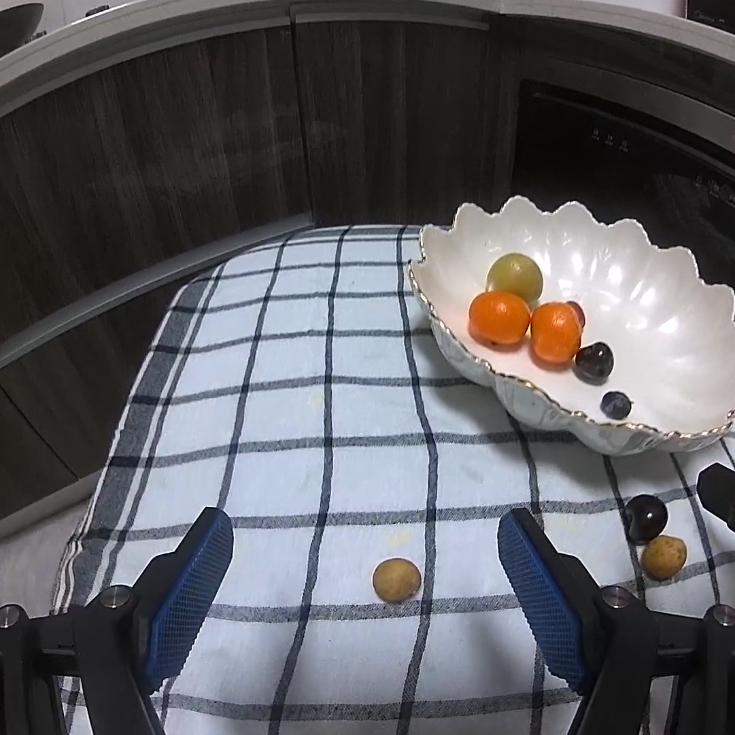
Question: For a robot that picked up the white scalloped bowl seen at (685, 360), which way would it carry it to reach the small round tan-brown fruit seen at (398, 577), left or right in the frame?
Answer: Left.

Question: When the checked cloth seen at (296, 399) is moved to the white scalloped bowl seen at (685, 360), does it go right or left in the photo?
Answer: Right.

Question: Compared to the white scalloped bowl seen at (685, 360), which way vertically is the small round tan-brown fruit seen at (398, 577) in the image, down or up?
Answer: Down.

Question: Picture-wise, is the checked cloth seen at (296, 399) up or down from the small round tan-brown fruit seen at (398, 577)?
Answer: Up.

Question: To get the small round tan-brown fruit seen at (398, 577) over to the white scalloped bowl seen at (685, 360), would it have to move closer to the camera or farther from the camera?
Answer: Farther.

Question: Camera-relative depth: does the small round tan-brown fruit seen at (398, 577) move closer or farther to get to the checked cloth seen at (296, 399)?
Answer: Farther.

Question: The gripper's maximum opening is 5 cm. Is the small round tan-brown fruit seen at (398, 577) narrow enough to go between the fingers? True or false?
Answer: True.

